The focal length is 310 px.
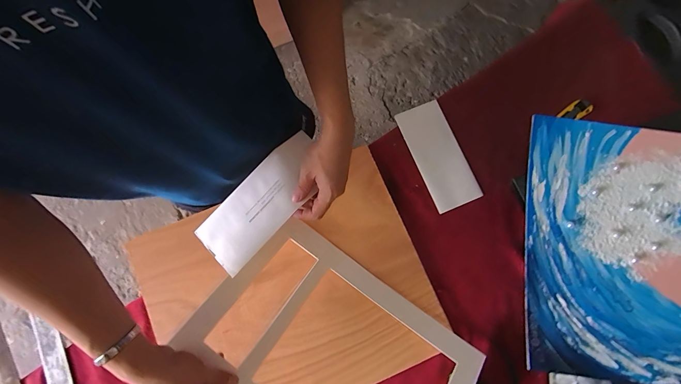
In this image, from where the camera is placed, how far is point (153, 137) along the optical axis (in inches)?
12.75

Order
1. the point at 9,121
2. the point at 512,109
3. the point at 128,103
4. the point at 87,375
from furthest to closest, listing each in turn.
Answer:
the point at 512,109 > the point at 87,375 > the point at 128,103 > the point at 9,121

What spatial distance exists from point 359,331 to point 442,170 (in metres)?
0.340

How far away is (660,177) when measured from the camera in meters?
0.516

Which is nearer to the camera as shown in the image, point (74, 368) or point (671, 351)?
point (671, 351)

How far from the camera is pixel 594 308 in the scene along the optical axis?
0.478 metres

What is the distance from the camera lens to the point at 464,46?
4.934 ft

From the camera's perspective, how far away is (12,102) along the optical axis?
213 mm

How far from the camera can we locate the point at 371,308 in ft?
1.796

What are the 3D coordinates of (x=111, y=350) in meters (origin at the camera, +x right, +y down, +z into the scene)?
(-0.256, 0.177, 0.348)

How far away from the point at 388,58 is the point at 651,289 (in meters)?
1.285

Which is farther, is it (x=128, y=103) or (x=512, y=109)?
(x=512, y=109)

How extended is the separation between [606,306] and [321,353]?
1.513 feet

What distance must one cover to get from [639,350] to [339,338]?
1.508ft

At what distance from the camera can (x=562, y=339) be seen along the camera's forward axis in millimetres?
464

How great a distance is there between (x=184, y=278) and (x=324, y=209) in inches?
12.47

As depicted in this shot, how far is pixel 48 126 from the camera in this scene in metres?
0.246

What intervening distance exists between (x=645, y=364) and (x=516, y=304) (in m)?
0.175

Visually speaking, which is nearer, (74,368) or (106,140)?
(106,140)

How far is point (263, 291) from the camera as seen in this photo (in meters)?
0.556

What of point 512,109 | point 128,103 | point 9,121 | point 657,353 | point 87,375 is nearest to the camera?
point 9,121

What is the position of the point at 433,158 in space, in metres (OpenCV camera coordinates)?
(0.186, -0.066, 0.619)

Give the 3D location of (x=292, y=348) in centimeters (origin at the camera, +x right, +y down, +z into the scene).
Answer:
(-8.5, 27.4, 54.5)
